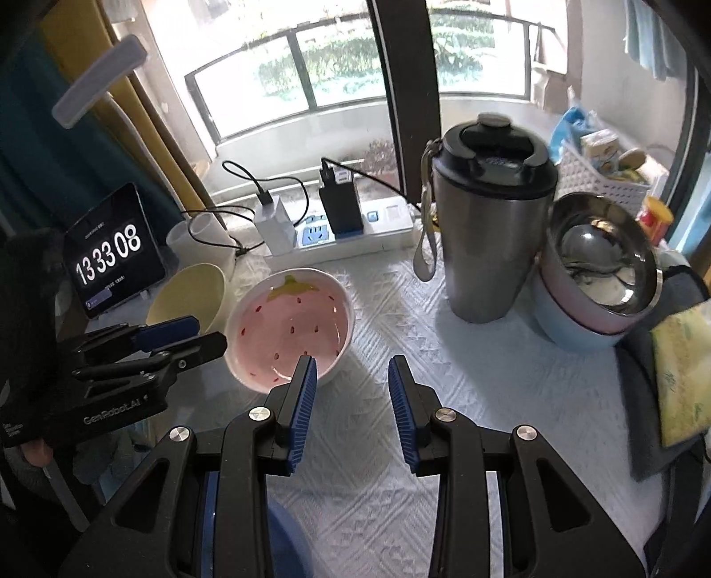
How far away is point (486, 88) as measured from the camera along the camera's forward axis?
133.7cm

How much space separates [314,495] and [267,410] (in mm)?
165

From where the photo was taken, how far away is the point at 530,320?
0.740 ft

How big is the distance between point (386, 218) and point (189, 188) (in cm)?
30.2

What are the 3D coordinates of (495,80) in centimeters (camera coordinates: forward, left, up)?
(127.0, -99.5, 144.9)

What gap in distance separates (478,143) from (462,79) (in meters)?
1.896

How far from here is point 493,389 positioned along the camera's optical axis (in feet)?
0.658

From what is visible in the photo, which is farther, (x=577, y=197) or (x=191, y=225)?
(x=191, y=225)

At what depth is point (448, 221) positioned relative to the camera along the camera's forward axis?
173 mm

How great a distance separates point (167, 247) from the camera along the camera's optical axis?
43.4 centimetres

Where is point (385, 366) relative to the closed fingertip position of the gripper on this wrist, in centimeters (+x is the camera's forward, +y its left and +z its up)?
(10.9, -3.0, -3.2)

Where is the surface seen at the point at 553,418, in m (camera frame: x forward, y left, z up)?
(0.166, -0.171, -0.109)

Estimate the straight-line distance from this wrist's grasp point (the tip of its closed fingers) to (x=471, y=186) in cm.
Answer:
11.5

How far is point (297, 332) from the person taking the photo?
10.69 inches

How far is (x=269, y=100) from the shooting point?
1.454 metres

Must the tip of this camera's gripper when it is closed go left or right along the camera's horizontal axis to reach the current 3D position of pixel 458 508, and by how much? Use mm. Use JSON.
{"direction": "right", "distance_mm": 22}

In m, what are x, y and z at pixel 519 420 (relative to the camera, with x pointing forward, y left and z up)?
(0.177, -0.140, -0.108)

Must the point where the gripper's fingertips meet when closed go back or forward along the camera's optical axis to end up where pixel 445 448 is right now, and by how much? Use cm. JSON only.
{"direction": "back", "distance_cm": 6.2}

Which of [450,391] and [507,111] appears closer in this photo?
[450,391]

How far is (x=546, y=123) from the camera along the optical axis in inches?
45.35

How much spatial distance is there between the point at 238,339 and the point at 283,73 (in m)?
1.816

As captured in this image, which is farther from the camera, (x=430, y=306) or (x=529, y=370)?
(x=430, y=306)

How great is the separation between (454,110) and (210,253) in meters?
1.755

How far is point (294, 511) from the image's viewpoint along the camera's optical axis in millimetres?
171

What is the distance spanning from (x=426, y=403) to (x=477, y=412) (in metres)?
0.147

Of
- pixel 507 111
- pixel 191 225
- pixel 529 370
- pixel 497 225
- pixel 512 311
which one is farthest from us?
pixel 507 111

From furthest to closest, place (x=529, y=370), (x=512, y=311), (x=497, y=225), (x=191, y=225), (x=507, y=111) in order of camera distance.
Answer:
1. (x=507, y=111)
2. (x=191, y=225)
3. (x=512, y=311)
4. (x=529, y=370)
5. (x=497, y=225)
